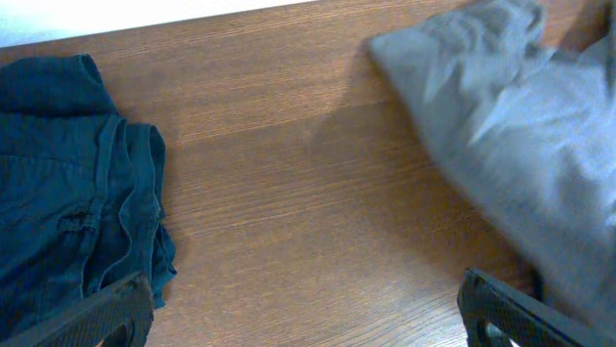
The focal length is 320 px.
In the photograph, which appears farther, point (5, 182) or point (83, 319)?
point (5, 182)

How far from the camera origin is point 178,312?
31.7 centimetres

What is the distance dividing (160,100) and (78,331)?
330 millimetres

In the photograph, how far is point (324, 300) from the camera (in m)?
0.339

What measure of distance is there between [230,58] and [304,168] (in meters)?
0.157

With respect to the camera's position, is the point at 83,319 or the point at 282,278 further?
the point at 282,278

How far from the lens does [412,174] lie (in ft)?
1.241

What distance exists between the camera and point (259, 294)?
331mm

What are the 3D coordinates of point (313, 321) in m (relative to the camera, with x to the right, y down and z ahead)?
(0.006, 0.156, 0.334)

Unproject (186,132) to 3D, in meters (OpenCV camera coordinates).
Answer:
(-0.134, -0.045, 0.350)

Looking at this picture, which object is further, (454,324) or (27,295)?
(454,324)

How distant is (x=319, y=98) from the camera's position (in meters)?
0.379

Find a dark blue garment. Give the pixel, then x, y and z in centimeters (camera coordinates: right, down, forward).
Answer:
(53, 194), at (-23.5, 1.9, 29.0)

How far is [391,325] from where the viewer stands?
1.126ft

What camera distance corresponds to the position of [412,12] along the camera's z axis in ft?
1.372

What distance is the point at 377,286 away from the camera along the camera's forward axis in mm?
349

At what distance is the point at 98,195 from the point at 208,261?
0.122 meters

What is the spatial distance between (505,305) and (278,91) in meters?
0.336
